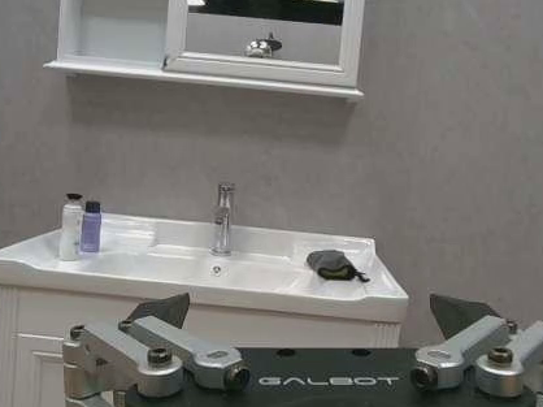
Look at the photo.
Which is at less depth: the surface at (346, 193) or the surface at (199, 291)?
the surface at (199, 291)
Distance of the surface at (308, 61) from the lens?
about 1.21 metres
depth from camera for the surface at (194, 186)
about 1.33 metres
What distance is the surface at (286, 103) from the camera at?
about 1.29 metres
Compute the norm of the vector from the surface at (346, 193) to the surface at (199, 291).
about 0.56 metres
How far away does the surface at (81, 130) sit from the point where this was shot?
about 1.33 metres
